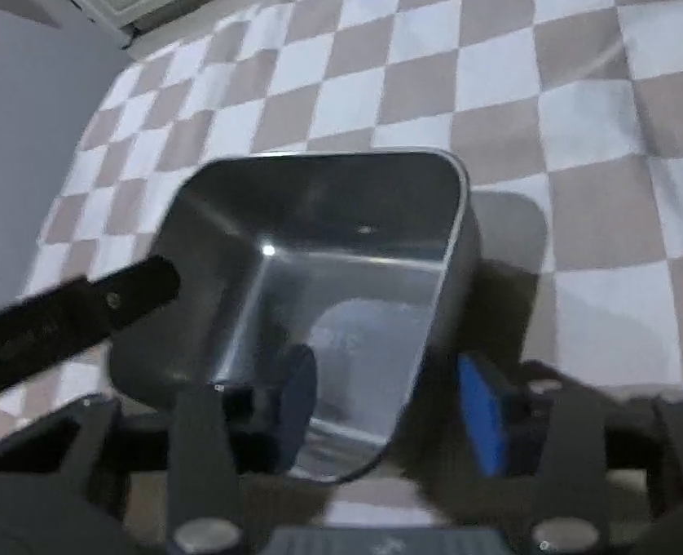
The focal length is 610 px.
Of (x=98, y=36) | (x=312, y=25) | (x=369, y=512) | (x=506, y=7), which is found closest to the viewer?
(x=369, y=512)

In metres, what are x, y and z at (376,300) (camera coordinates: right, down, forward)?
(0.013, 0.009, 0.233)

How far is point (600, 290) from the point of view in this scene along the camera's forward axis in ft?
0.609

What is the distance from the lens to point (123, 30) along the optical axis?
2.345 meters

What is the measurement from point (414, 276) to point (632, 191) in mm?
87

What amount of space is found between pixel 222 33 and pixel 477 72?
22.4 centimetres

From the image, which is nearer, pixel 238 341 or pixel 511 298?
pixel 511 298

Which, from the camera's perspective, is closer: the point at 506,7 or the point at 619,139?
the point at 619,139

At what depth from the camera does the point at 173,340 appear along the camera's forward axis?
0.253 meters

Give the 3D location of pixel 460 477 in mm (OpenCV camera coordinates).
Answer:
(37, 65, 185)

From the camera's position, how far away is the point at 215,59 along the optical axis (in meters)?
0.389

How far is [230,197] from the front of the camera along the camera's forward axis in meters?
0.262

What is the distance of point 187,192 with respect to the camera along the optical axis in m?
0.260

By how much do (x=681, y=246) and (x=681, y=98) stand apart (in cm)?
6.3

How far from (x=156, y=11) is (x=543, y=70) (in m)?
2.393

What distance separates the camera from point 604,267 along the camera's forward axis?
0.617 feet

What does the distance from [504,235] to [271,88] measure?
7.22 inches

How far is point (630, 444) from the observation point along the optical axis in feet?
0.271

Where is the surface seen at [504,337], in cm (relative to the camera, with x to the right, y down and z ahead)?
(5.4, 2.1, 19.8)

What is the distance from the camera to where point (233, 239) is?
27.5cm

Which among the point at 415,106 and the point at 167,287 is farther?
the point at 415,106

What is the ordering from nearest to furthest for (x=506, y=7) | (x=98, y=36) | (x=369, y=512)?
(x=369, y=512)
(x=506, y=7)
(x=98, y=36)

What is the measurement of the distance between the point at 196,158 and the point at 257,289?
0.115 m
